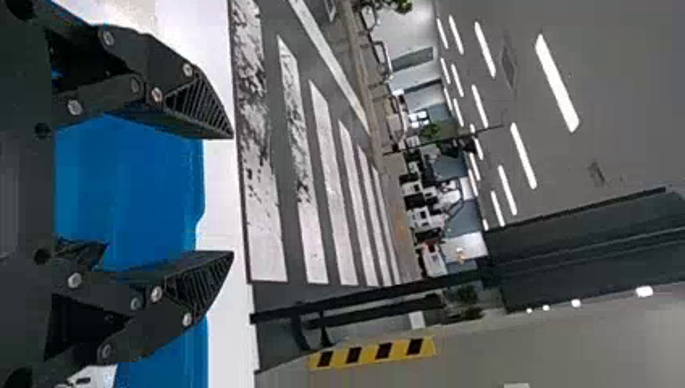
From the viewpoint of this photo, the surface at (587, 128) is 146.9 inches away.
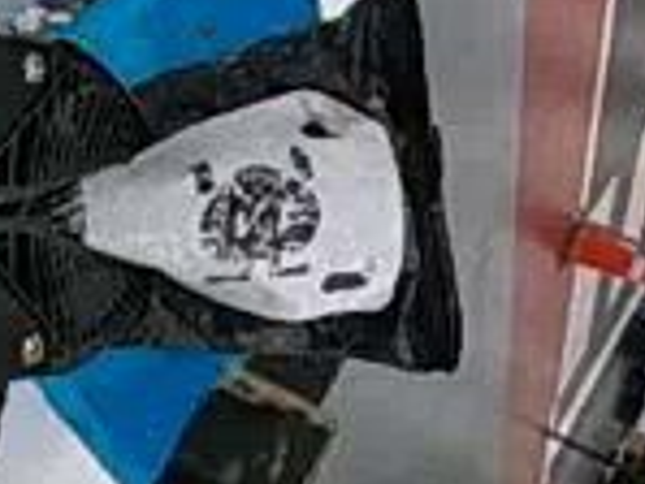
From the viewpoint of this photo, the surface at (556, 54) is 142.8 inches away.
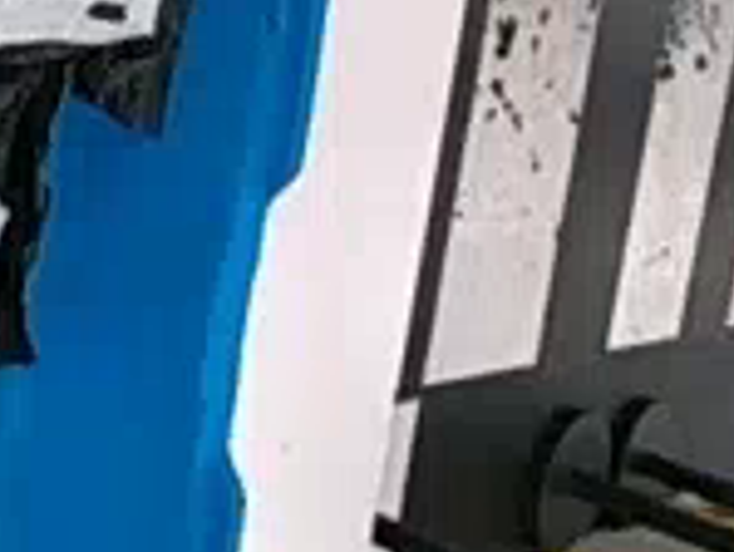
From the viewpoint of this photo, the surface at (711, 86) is 105.5 inches away.
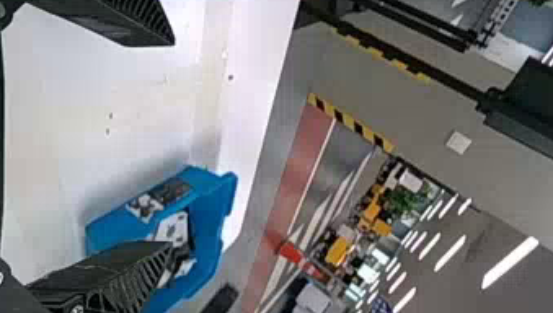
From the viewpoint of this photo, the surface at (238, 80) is 22.0 inches away.
